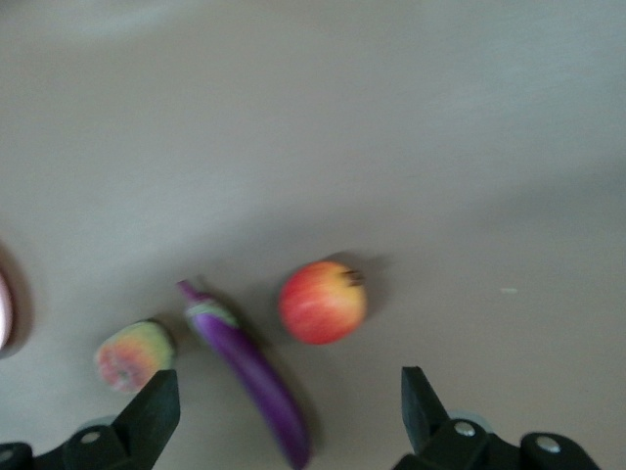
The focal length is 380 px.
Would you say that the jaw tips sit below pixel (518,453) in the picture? No.
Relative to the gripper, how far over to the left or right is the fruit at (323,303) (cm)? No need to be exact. 2 cm right.
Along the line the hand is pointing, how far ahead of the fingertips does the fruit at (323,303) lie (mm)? 170 mm.
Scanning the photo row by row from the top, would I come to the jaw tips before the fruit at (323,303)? No.
